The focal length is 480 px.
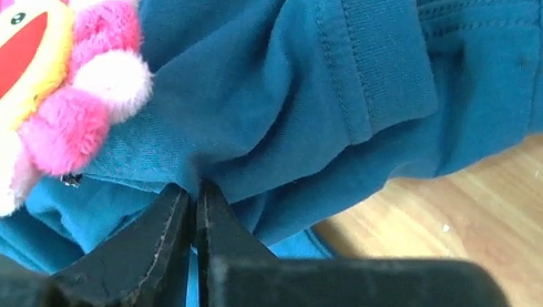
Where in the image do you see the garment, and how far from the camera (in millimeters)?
[282, 13], 143 millimeters

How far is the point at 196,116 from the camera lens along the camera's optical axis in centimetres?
13.6

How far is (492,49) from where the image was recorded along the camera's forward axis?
0.15m

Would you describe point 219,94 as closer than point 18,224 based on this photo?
Yes

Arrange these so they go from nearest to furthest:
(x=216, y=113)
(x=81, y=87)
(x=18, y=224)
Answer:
(x=81, y=87) < (x=216, y=113) < (x=18, y=224)

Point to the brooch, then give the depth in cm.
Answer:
(26, 90), 9.1 cm

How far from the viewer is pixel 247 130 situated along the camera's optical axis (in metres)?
0.14

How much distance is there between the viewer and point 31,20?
10.0 cm

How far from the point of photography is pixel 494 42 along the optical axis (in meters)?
0.15

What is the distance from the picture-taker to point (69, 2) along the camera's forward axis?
9.9 centimetres

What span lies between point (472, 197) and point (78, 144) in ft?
0.49

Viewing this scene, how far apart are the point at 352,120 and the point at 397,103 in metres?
0.01

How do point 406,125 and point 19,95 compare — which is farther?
point 406,125

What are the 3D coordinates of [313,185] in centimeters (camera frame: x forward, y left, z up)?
(17.7, -1.4, -1.2)

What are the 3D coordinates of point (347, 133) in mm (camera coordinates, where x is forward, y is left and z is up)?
(151, -23, 6)

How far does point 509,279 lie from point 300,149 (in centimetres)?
9.5

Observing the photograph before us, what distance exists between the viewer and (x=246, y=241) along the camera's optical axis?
0.09 meters

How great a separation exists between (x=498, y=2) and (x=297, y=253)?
4.88 inches

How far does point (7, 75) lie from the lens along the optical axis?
0.10 metres
